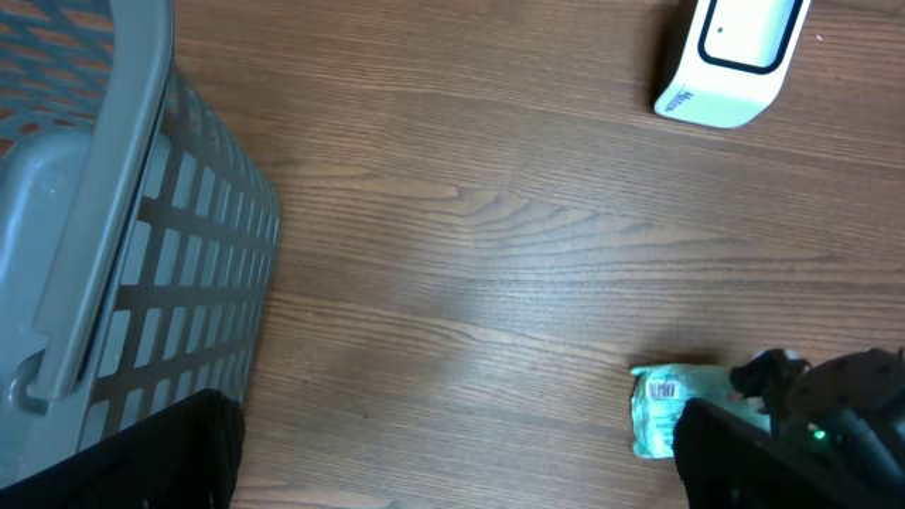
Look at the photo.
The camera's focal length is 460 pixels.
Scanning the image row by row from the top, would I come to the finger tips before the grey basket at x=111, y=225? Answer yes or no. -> No.
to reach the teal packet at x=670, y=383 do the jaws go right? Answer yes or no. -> Yes.
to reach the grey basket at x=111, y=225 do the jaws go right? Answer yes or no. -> No.
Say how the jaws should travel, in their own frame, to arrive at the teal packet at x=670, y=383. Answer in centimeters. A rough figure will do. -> Right by 19 centimeters, down by 20 centimeters, forward by 24 centimeters.
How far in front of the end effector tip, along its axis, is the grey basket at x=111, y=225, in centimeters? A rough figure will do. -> 5 centimeters.
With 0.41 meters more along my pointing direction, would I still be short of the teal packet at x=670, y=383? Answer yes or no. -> No.
